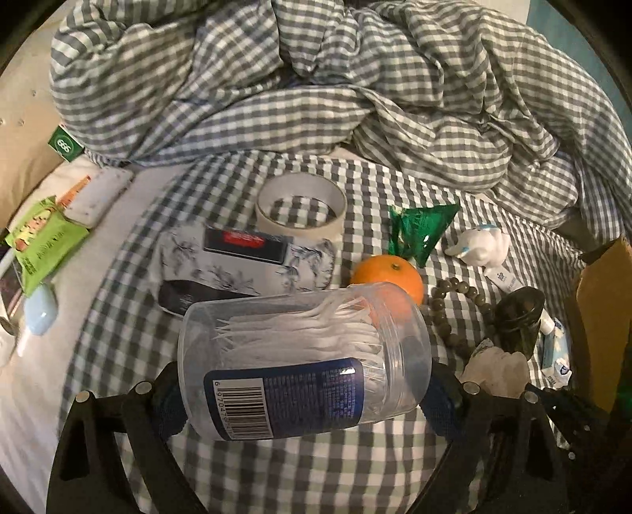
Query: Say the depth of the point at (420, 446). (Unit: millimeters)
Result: about 124 mm
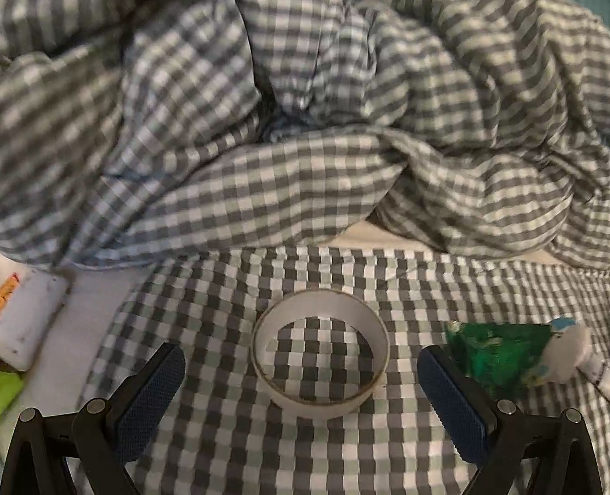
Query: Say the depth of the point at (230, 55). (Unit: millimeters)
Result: about 169 mm
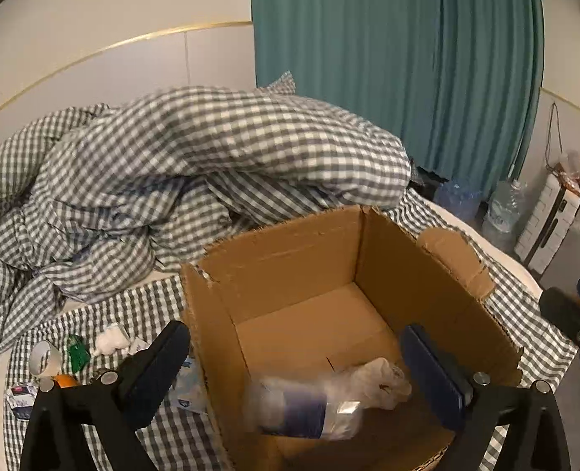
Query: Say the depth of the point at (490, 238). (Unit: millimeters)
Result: about 1399 mm
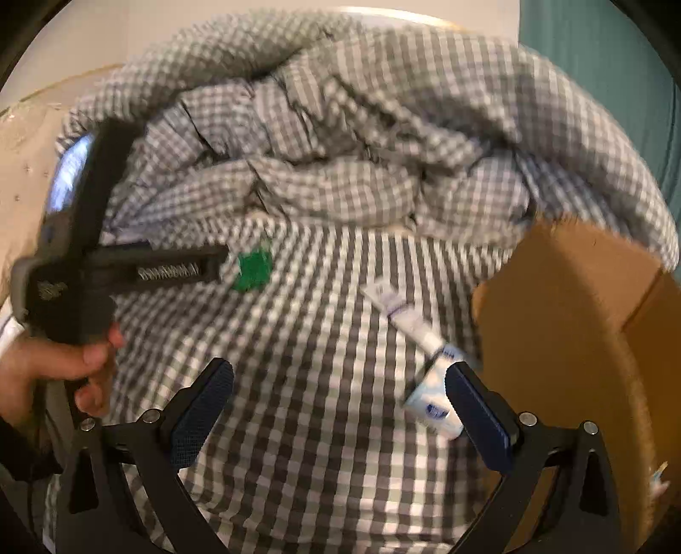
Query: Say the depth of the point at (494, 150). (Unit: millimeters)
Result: about 299 mm
